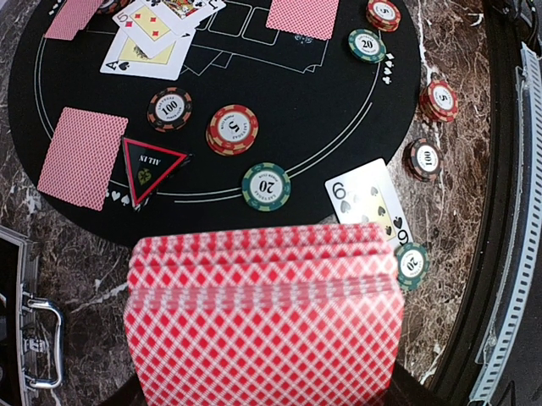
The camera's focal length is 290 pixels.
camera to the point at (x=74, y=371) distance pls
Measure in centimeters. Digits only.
22.0

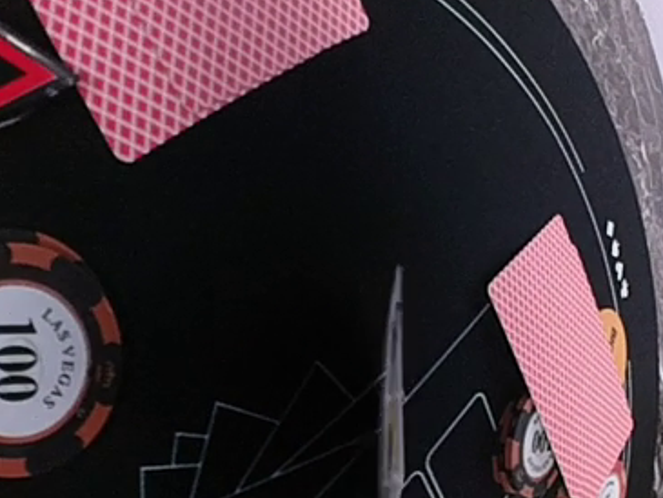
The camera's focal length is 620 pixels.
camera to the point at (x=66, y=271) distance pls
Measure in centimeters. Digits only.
10.0

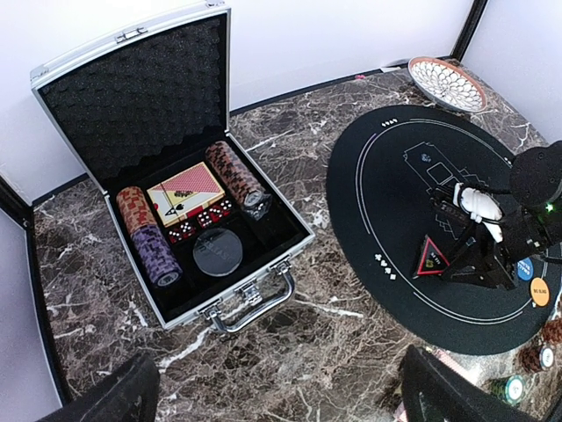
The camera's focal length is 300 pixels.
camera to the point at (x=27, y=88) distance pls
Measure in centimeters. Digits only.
28.5

